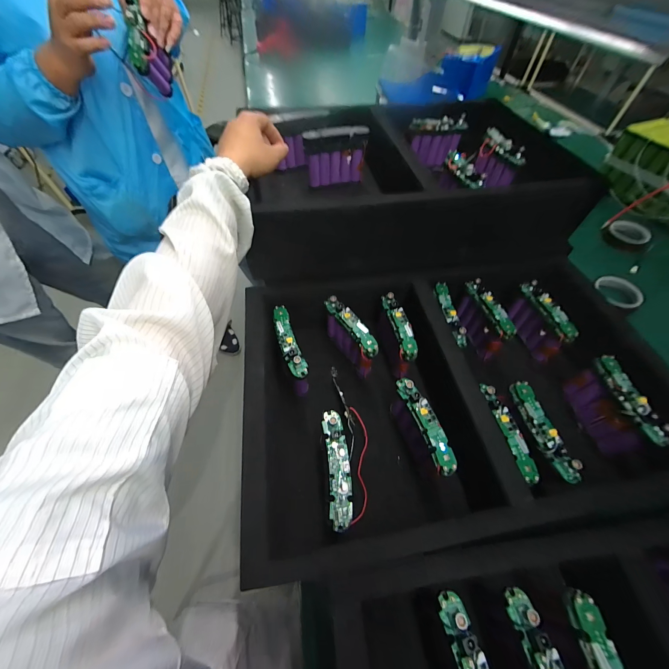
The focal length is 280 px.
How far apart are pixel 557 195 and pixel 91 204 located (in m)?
0.917

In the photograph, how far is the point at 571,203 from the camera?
426 millimetres

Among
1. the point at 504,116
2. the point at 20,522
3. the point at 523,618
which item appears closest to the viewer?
the point at 20,522

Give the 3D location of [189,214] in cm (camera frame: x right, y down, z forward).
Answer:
(-15.2, -12.7, 29.8)

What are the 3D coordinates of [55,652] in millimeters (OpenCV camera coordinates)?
(-113, 128, 114)

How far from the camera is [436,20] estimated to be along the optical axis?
2.844 feet

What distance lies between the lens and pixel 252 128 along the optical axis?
1.259ft

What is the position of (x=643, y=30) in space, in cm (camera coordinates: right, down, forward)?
(34.9, -34.3, 32.0)

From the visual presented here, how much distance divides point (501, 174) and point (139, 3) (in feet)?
2.163

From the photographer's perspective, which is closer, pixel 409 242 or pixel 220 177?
pixel 220 177

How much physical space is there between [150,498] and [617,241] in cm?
98.5

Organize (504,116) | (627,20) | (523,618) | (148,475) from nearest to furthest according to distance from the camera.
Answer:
(148,475)
(523,618)
(627,20)
(504,116)

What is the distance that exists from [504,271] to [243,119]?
484 mm

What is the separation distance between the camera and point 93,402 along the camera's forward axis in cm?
17.3

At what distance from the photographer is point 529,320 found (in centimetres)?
47.5

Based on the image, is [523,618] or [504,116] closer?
[523,618]

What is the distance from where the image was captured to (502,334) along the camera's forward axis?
422 millimetres

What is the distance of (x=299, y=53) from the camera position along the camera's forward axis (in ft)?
5.316

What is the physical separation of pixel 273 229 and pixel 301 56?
1.857 meters

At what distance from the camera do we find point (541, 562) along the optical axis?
0.291m

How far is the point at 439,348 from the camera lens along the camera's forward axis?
0.391 meters

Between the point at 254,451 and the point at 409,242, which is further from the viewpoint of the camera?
the point at 409,242

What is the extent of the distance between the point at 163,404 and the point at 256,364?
0.539 ft
